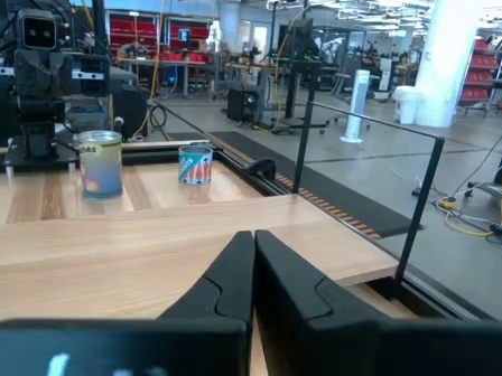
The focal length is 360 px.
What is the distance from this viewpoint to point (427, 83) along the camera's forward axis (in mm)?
4238

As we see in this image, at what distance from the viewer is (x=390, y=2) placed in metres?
4.194

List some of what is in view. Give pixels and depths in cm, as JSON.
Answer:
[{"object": "white round column", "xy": [438, 49], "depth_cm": 408.9}]

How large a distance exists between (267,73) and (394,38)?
1564 millimetres

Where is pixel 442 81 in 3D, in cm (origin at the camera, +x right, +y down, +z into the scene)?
(207.3, -117.0, 416.4)

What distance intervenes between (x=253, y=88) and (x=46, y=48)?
12.062 feet

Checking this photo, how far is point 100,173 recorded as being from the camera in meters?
0.566

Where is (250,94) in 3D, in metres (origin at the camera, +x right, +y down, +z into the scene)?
(-0.016, -1.040, 4.092)

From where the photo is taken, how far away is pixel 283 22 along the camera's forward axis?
4.118 meters

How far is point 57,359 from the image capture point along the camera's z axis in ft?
0.116

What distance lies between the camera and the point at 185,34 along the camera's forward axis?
3.924m

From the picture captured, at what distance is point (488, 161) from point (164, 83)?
3.416 meters

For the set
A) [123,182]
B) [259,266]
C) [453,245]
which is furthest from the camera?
[453,245]

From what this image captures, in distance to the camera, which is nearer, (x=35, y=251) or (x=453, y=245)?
(x=35, y=251)

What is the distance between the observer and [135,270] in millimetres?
332

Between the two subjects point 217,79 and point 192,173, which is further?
point 217,79

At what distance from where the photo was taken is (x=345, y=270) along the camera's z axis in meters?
0.371

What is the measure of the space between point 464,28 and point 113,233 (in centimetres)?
459.4
